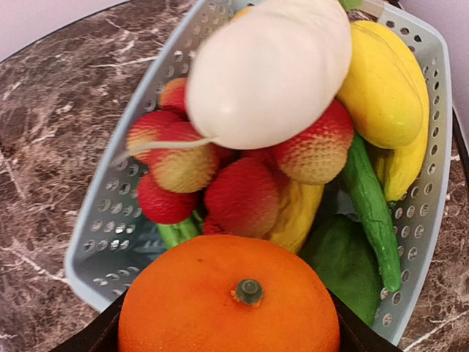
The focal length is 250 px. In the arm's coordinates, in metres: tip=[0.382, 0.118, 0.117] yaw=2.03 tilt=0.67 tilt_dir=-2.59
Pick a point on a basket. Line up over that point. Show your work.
Basket: pixel (116, 242)
Going straight down, the gripper lands at: (228, 304)
Gap right in the image ≈ -0.094 m
Gap up in the image ≈ 0.021 m
Image right, in the arm's axes = (cos(yaw), sin(yaw)) = (cos(2.03), sin(2.03)) = (-0.443, 0.896)
Image up, in the arm's axes = (-sin(yaw), cos(yaw)) = (-0.896, -0.443)
Move = gap right × image right + gap up × image up = -0.094 × (-0.443, 0.896) + 0.021 × (-0.896, -0.443) = (0.023, -0.094) m
Goal = tip + move = (0.382, 0.118) + (0.023, -0.094) = (0.405, 0.024) m
Length of the move = √(0.023² + (-0.094)²) = 0.097 m
Lined up before the move (within 0.02 m)? 0.097 ≥ 0.02, so no
